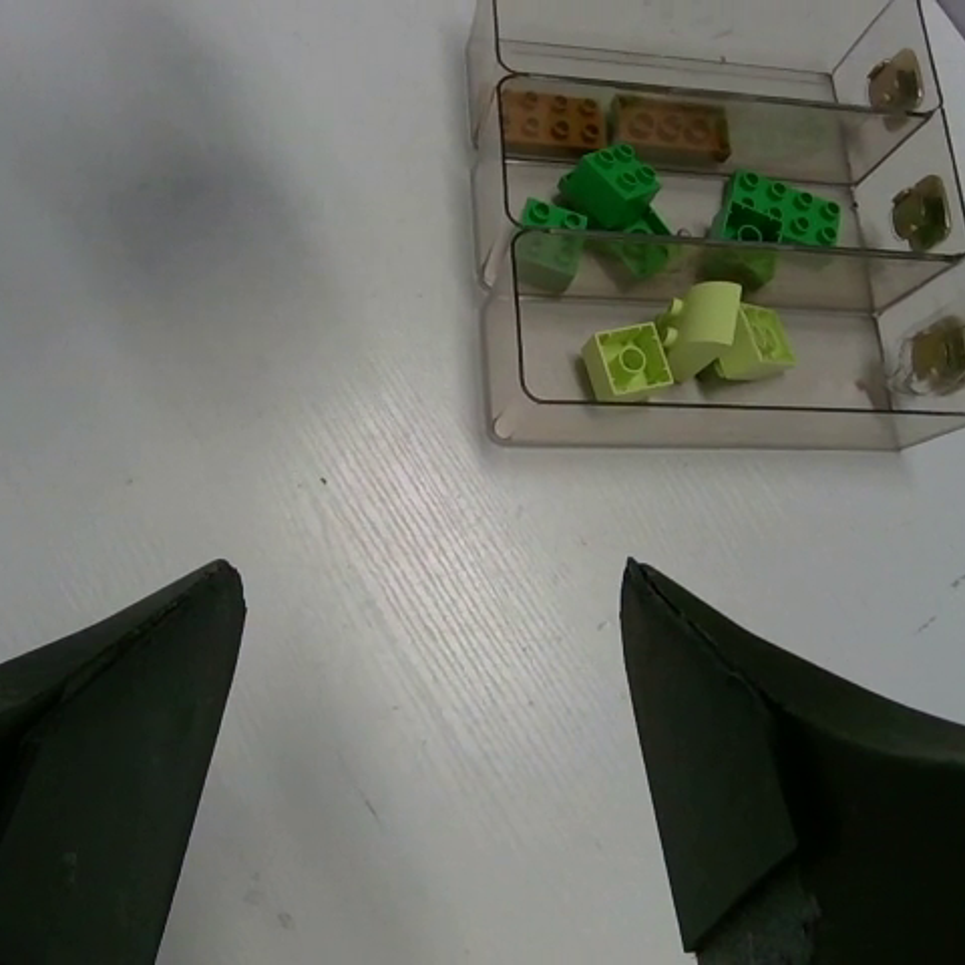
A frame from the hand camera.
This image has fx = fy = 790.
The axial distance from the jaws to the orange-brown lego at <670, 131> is 31.6 cm.
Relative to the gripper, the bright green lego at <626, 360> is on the right.
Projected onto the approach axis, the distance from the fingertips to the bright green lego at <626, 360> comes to 21.0 cm.
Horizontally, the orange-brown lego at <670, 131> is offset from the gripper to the right.
